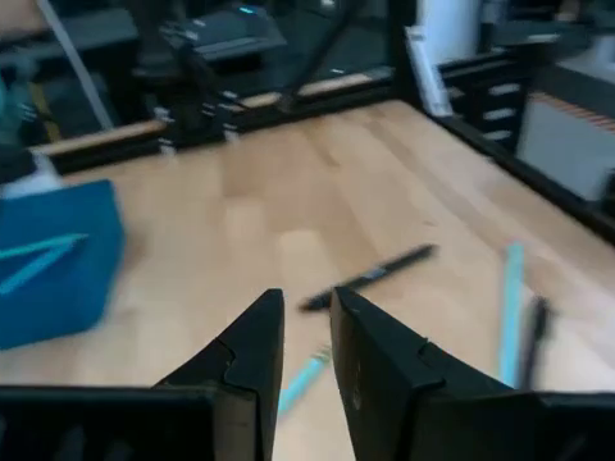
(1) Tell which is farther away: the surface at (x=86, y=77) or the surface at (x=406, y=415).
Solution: surface at (x=86, y=77)
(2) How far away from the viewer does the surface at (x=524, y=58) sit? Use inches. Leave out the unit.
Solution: 29.3
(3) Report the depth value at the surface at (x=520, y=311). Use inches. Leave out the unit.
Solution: 13.0
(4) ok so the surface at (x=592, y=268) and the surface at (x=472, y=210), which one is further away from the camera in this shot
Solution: surface at (x=472, y=210)
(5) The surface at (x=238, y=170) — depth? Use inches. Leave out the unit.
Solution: 23.2
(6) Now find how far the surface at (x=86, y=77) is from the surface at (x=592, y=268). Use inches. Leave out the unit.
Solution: 39.0
